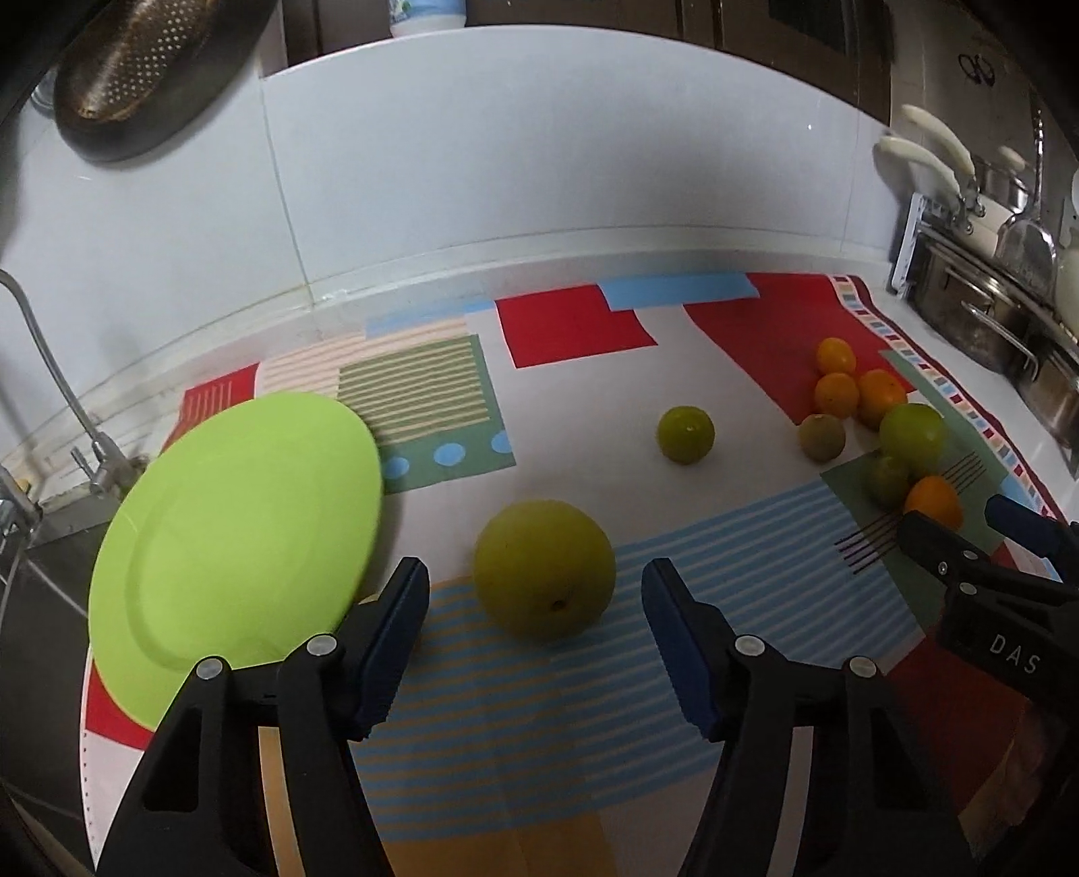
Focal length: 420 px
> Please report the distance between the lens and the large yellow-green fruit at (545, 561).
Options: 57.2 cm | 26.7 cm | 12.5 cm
12.5 cm
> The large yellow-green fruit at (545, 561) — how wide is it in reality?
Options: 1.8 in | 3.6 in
1.8 in
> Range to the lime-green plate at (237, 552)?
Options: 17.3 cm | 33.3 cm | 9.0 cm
17.3 cm
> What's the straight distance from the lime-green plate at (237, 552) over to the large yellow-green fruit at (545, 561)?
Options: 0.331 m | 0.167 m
0.167 m
